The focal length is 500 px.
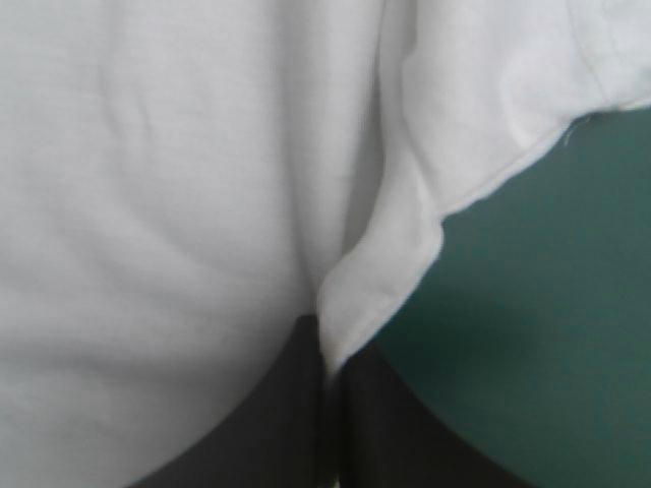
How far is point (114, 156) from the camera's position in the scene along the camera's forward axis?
0.397 feet

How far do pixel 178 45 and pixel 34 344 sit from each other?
81 millimetres

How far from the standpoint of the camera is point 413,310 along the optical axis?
12.6 cm

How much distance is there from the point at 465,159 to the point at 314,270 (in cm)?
4.5

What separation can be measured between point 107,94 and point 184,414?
0.081 meters

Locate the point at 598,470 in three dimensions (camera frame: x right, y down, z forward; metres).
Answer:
(0.070, 0.064, 0.130)

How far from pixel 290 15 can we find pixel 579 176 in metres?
0.080

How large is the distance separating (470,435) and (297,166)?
0.267 ft

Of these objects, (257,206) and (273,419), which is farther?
(257,206)

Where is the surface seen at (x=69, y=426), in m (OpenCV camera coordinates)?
(-0.064, 0.052, 0.127)

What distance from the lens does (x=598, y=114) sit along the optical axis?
123mm

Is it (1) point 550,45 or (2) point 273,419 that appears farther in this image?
(1) point 550,45

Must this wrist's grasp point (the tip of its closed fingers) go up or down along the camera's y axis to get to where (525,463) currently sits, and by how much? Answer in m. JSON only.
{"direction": "down", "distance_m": 0.030}

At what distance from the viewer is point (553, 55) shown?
118 millimetres

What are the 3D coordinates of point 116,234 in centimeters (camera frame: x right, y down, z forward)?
(-5.1, 0.3, 12.3)

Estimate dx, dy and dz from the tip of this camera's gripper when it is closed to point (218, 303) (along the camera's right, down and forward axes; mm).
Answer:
(-28, -12, 2)

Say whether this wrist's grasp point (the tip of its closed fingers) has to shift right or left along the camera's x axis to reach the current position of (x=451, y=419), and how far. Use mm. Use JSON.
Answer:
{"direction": "right", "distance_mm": 31}

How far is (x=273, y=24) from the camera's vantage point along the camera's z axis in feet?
0.389

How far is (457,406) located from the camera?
0.422 feet

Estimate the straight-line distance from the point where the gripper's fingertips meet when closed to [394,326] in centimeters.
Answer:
1.8

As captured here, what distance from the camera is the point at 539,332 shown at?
0.418ft

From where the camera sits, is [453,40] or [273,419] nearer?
[273,419]

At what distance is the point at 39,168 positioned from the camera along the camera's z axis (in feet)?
0.399

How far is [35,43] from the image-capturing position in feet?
0.390
